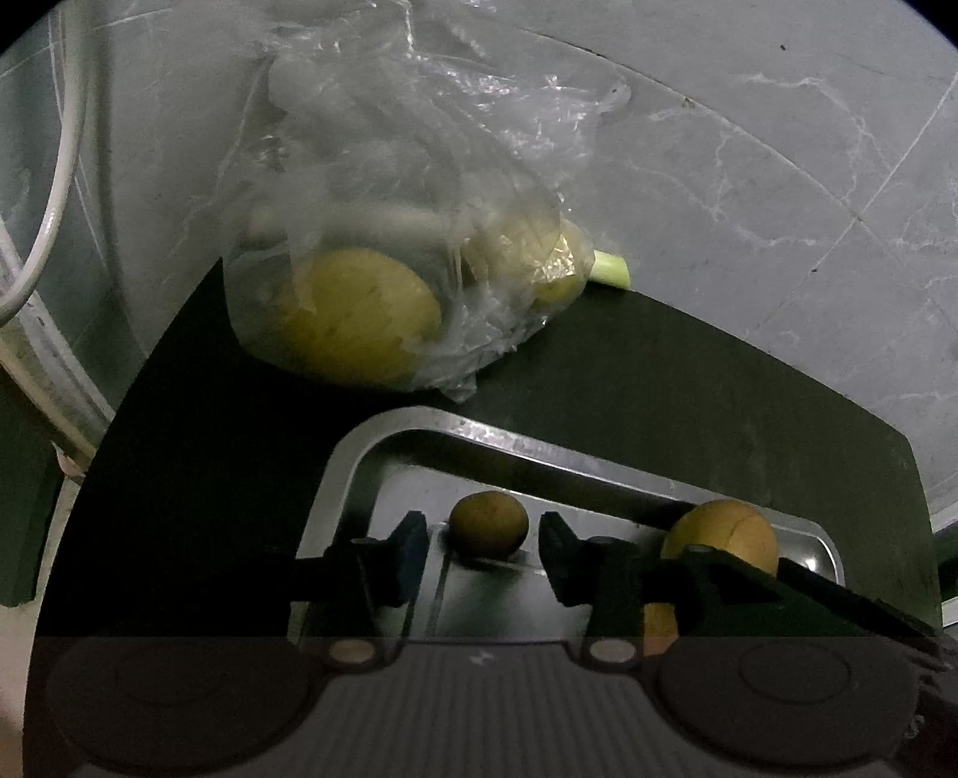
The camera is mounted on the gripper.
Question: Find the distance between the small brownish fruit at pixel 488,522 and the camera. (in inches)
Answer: About 6.1 inches.

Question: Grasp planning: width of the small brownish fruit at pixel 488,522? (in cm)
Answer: About 3.2 centimetres.

